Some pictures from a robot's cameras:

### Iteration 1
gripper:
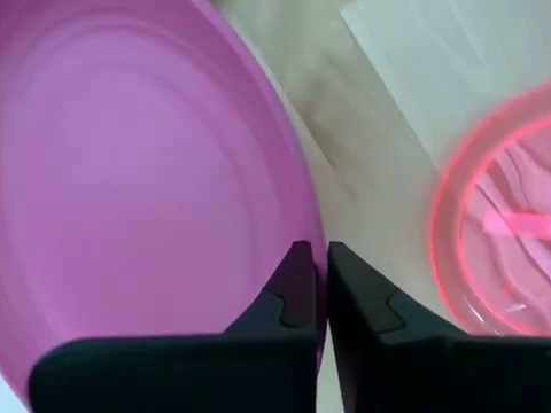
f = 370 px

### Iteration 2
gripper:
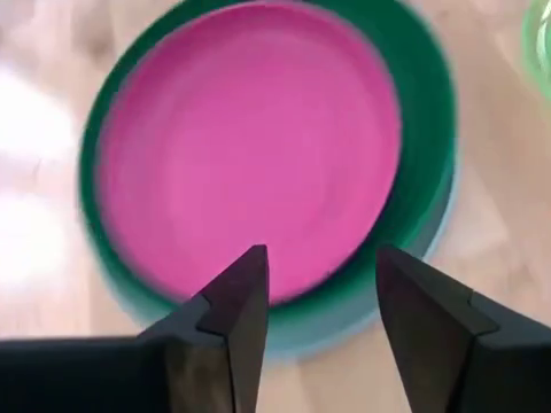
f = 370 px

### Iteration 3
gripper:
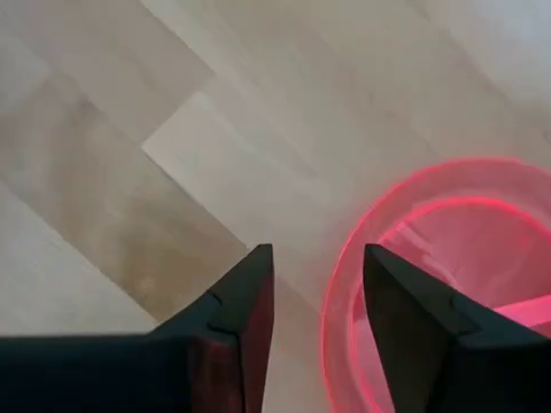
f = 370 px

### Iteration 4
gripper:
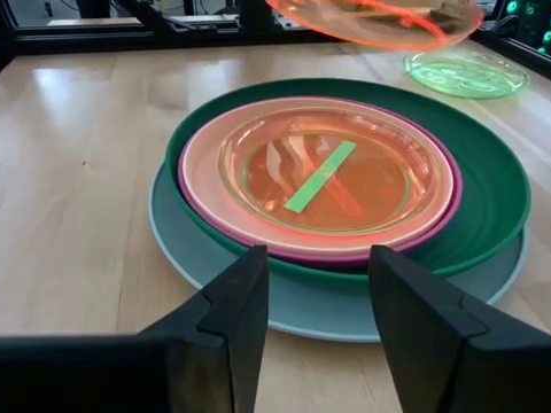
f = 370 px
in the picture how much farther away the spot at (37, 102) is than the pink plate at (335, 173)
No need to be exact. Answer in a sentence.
The difference in camera distance, the spot at (37, 102) minus the pink plate at (335, 173), is 14 cm.
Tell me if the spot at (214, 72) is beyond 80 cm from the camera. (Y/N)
N
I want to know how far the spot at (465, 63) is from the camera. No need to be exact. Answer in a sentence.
The picture puts the spot at (465, 63) at a depth of 52 cm.
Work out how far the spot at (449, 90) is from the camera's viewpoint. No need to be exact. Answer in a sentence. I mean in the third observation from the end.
The depth of the spot at (449, 90) is 20 cm.
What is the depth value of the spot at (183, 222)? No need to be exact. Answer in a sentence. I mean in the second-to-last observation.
Measured from the camera, the spot at (183, 222) is 17 cm away.
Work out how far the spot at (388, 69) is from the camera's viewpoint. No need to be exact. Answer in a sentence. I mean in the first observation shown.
Measured from the camera, the spot at (388, 69) is 21 cm away.
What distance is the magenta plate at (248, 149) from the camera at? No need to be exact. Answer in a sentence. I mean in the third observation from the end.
Measured from the camera, the magenta plate at (248, 149) is 25 cm away.
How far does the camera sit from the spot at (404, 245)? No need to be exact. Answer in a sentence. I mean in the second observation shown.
The z-distance from the camera to the spot at (404, 245) is 20 cm.
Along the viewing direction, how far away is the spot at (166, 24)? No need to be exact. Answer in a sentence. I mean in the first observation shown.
The estimated depth of the spot at (166, 24) from the camera is 12 cm.
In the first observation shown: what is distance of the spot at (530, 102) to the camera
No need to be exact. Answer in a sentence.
The distance between the lens and the spot at (530, 102) is 19 cm.
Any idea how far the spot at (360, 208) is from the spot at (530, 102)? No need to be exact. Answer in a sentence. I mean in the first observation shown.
A straight line from the spot at (360, 208) to the spot at (530, 102) would be 11 cm long.
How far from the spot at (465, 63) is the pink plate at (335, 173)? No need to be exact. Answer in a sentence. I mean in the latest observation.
The 3D distance between the pink plate at (335, 173) and the spot at (465, 63) comes to 37 cm.
